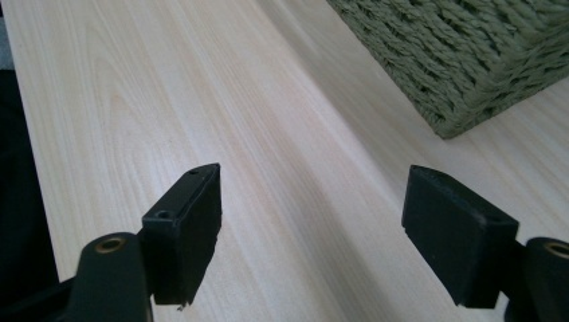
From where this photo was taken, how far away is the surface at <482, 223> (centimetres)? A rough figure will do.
That's 7 centimetres.
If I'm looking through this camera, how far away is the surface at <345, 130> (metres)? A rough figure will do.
Maybe 0.18 metres.
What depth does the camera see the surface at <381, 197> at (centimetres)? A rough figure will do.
Approximately 16 centimetres.
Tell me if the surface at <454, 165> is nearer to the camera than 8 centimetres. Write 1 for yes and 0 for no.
0
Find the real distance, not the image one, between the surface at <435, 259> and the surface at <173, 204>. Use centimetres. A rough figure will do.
Close to 7 centimetres.
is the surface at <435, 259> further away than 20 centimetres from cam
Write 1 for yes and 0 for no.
0
